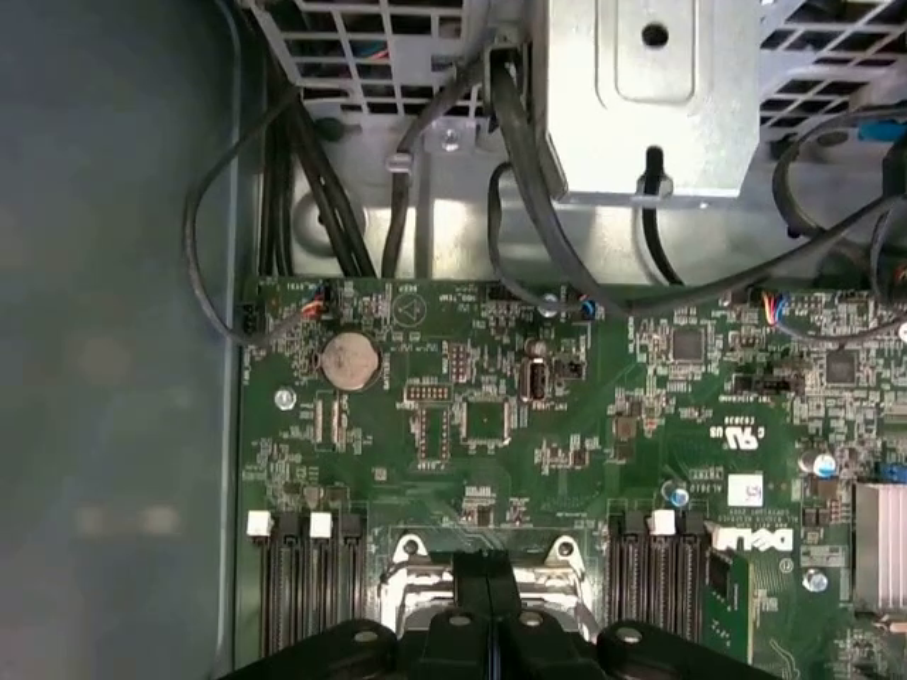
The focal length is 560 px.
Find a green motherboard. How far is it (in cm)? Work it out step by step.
Pixel: (458, 417)
Edges: (240, 469), (887, 488)
Apparent span = sqrt((887 - 240)**2 + (488 - 469)**2) = 647 px
Actual span ~ 23.1 cm
Depth = focal length * actual span / apparent span = 560 * 23.1 / 647 = 20.0 cm
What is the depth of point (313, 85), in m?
0.188
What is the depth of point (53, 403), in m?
0.109
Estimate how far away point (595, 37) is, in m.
0.125
